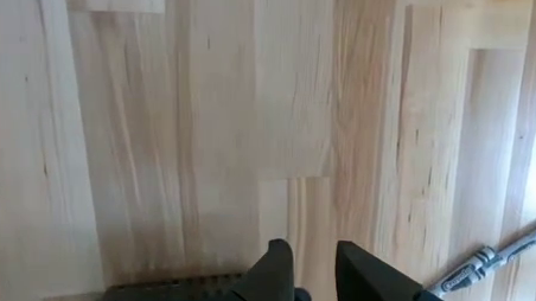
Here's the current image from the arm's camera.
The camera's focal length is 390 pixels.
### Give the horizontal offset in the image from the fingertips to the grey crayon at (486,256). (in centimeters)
13.4 centimeters to the right.

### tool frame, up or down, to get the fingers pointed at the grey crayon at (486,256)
It's down.

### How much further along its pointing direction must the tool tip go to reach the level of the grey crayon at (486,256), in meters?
Roughly 0.144 meters ahead of the tips.

